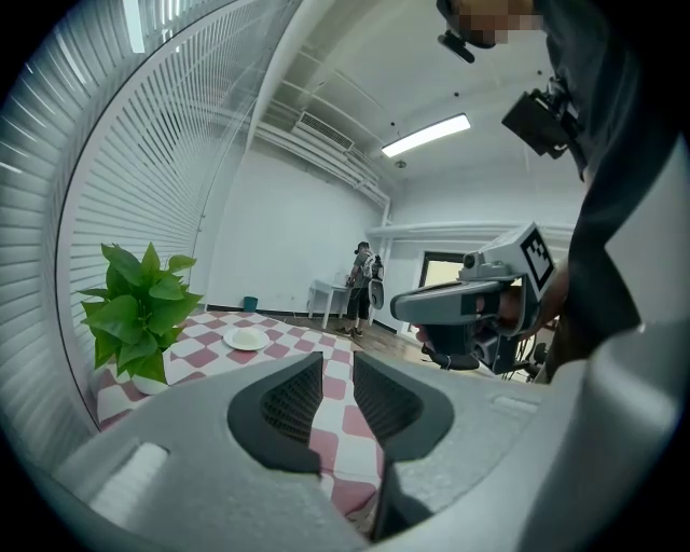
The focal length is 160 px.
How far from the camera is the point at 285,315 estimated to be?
2.782 metres

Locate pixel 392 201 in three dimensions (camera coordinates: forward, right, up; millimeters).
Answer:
(3441, 1112, 1667)

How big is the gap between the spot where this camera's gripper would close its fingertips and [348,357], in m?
0.510

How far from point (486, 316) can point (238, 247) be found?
263.2 cm

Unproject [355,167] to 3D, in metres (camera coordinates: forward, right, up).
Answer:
(2.542, 0.196, 1.861)

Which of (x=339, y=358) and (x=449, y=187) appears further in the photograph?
(x=449, y=187)

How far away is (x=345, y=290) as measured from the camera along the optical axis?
296.9 cm

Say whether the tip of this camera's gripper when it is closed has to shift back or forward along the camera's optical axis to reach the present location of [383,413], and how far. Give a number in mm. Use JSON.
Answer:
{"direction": "back", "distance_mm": 36}

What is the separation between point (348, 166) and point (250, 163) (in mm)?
1573

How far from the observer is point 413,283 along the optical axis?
10.277 ft

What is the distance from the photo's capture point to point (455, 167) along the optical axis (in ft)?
7.517

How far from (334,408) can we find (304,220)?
2732 millimetres

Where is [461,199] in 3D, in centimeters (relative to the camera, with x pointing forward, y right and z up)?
(233.9, 205.8, 130.0)

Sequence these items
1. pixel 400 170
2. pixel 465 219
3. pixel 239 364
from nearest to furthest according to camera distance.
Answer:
pixel 239 364
pixel 465 219
pixel 400 170

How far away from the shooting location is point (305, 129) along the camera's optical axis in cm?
177.3

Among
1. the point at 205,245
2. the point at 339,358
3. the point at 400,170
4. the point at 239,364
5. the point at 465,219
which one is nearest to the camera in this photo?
the point at 239,364

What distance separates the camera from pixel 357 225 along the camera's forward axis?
336.5cm

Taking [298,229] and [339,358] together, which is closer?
[339,358]

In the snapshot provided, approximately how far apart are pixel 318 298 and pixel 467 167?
3695 millimetres

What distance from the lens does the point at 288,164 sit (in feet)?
7.572

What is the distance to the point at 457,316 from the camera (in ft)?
0.424

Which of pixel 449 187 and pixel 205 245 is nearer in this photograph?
pixel 205 245

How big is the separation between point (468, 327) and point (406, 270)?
3.308 m

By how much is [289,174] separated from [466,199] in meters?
3.022

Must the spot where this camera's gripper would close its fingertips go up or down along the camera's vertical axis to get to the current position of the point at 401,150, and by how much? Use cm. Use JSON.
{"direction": "up", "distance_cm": 169.7}

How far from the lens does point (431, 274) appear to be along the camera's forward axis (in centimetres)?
296.4

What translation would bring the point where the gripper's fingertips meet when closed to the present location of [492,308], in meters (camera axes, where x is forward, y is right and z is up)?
(0.018, 0.139, 0.019)
